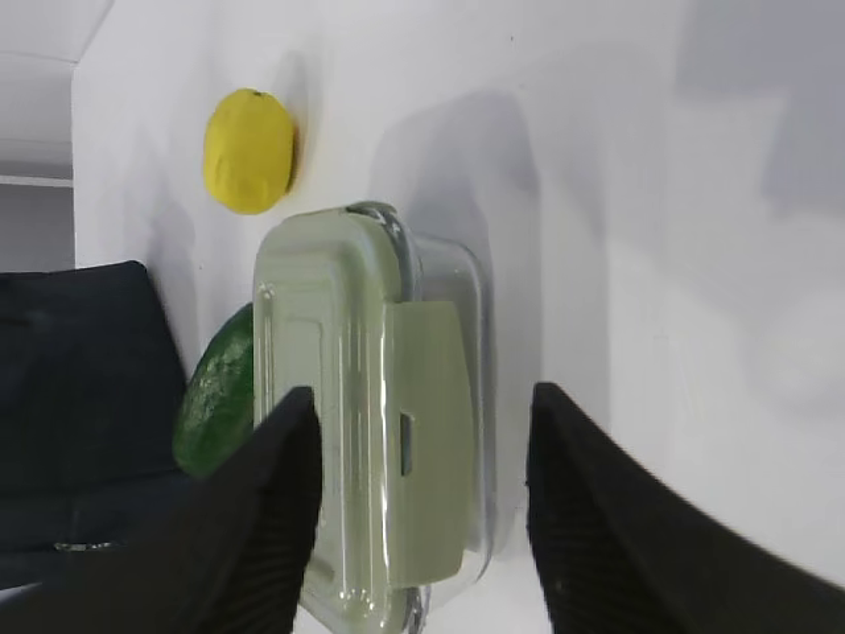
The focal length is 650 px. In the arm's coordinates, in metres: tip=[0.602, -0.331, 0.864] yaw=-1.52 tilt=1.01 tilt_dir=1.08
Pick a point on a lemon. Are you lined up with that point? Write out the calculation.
Lemon: pixel (248, 148)
Going straight down, the gripper lands at: (678, 393)
Offset right in the picture ≈ -0.216 m
Offset up in the picture ≈ 0.105 m
Picture right, in the arm's axes = (cos(yaw), sin(yaw)) = (cos(-1.52), sin(-1.52)) = (0.051, -0.999)
Picture up, in the arm's axes = (-sin(yaw), cos(yaw)) = (0.999, 0.051)
Move = offset right × picture right + offset up × picture up = -0.216 × (0.051, -0.999) + 0.105 × (0.999, 0.051) = (0.094, 0.221) m
Target = tip + move = (0.602, -0.331) + (0.094, 0.221) = (0.696, -0.110) m
Length of the move = √(0.094² + 0.221²) = 0.240 m
Lined up (within 0.02 m)? 0.240 ≥ 0.02, so no
